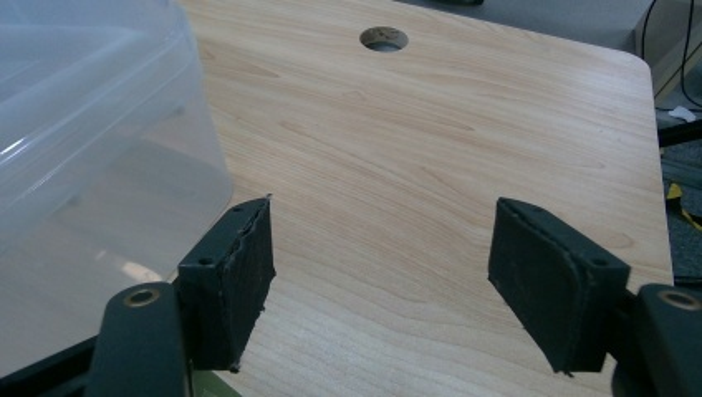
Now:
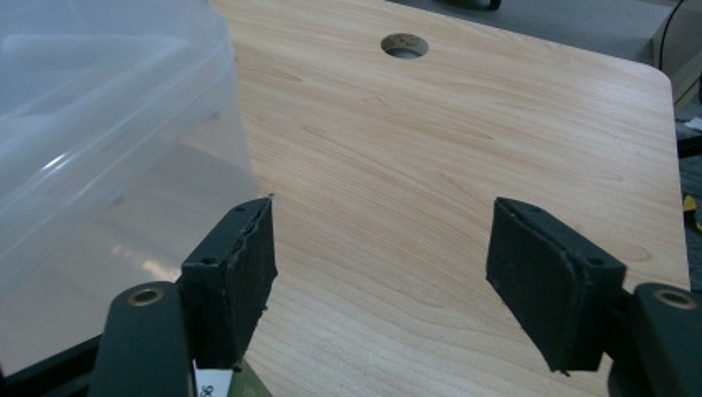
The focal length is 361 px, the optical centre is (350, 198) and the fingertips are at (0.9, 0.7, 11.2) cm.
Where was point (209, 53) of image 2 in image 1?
[167, 45]
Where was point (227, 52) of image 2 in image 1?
[188, 44]
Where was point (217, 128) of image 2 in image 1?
[183, 123]
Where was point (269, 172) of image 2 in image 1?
[245, 171]
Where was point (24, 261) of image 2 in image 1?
out of view
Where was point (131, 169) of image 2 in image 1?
[85, 166]
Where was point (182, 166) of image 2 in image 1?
[148, 164]
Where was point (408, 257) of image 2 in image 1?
[388, 252]
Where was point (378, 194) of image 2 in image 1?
[358, 189]
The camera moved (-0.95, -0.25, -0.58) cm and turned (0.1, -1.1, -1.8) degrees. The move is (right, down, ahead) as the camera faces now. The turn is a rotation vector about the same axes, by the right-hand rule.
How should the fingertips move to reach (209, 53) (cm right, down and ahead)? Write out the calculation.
Same point in image 1: (167, 45)
Lens distortion: small
With the camera's turn undone = (167, 45) rotated by (-0.1, 1.1, 1.8) degrees = (181, 42)
Disparity in x = 181 - 209 = -28 px
Pixels from centre = 181 - 350 = -169 px
Depth = (focal length * move right - pixels from centre * move ahead) / disparity = (361 * (-0.95) - (-169) * (-0.58)) / (-28) = (-342.95 - 98.02) / (-28) = -440.97 / (-28) = 15.7 cm
Right of the camera = (x - centre x) * depth / focal length = (209 - 350) * 15.7 / 361 = -6.1 cm
Down from the camera = (y - centre y) * depth / focal length = (53 - 198) * 15.7 / 361 = -6.3 cm
Offset = (right, down, depth) - fingertips = (-6.1, -6.3, 15.7) - (0.9, 0.7, 11.2) = (-7.0, -7.0, 4.5) cm
Between the fingers? no
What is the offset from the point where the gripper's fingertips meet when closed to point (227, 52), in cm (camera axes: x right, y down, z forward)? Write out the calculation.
Same point in image 1: (188, 44)
Lens distortion: small
With the camera's turn undone = (188, 44) rotated by (-0.1, 1.1, 1.8) degrees = (201, 41)
Disparity in x = 201 - 227 = -26 px
Pixels from centre = 201 - 350 = -149 px
Depth = (focal length * move right - pixels from centre * move ahead) / disparity = (361 * (-0.95) - (-149) * (-0.58)) / (-26) = (-342.95 - 86.42) / (-26) = -429.37 / (-26) = 16.5 cm
Right of the camera = (x - centre x) * depth / focal length = (227 - 350) * 16.5 / 361 = -5.6 cm
Down from the camera = (y - centre y) * depth / focal length = (52 - 198) * 16.5 / 361 = -6.7 cm
Offset = (right, down, depth) - fingertips = (-5.6, -6.7, 16.5) - (0.9, 0.7, 11.2) = (-6.5, -7.4, 5.3) cm
Between the fingers? no
